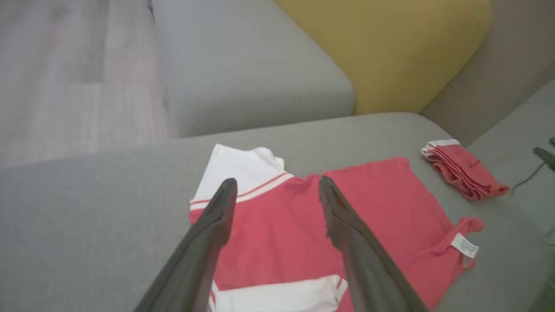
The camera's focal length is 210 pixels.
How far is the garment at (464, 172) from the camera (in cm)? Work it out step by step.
Actual size: about 15.6 cm
Endpoints: (431, 141), (491, 196)
Size in the image = sqrt((491 - 431)^2 + (196 - 141)^2) = 81 px
Depth = focal length * actual size / size in the image = 210 * 15.6 / 81 = 40.4 cm
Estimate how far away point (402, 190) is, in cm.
38.8
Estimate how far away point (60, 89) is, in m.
0.826
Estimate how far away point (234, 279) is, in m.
0.230
